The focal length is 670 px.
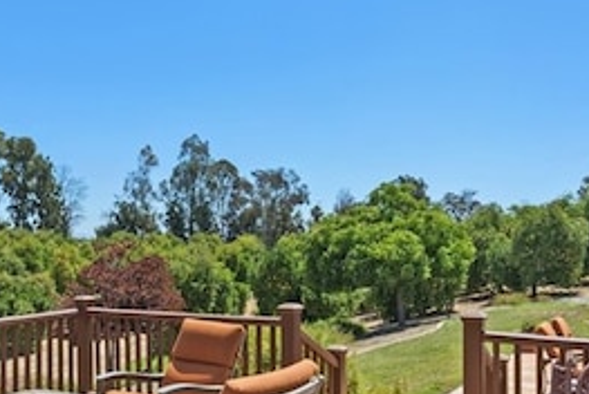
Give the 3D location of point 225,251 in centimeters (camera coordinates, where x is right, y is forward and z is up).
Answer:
(-283, 2614, -218)

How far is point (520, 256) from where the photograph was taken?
1149 inches

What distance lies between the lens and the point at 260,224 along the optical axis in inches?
1830

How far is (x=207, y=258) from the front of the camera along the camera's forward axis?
859 inches

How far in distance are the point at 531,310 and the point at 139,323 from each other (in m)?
19.1

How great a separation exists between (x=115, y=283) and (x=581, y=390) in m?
11.3

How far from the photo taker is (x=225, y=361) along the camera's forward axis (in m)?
4.74

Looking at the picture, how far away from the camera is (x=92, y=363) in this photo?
5.94m

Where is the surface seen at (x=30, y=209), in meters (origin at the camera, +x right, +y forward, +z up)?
(-16.00, 38.85, -0.78)

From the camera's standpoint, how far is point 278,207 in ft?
158

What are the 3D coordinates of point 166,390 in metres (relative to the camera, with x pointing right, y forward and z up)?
(-0.83, 4.20, -1.24)

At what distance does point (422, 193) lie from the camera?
2171 inches

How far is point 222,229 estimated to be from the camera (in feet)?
147

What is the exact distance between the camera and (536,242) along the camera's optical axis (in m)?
29.0
